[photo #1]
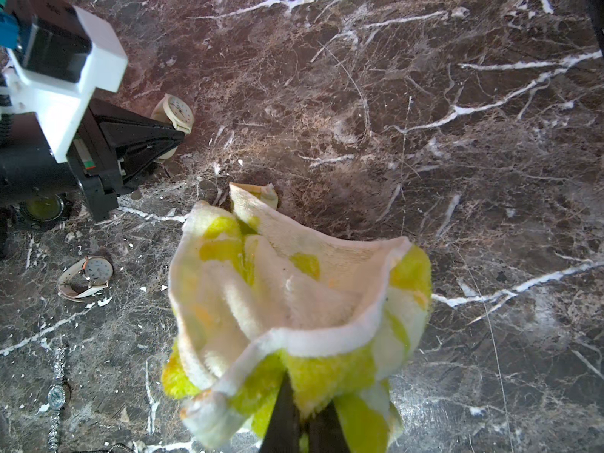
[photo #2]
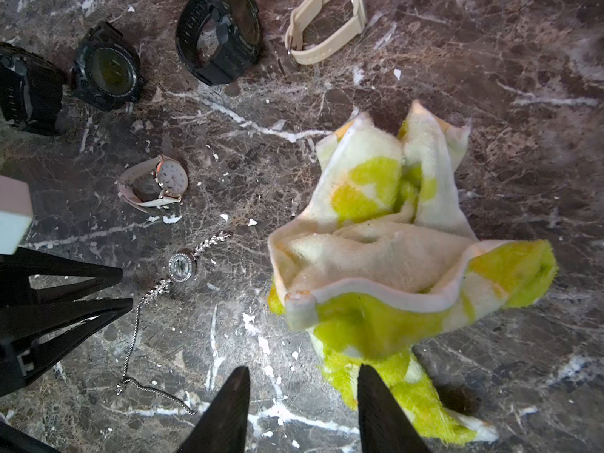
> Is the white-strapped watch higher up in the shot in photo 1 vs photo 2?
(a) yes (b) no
b
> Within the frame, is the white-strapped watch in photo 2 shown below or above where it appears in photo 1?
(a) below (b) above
b
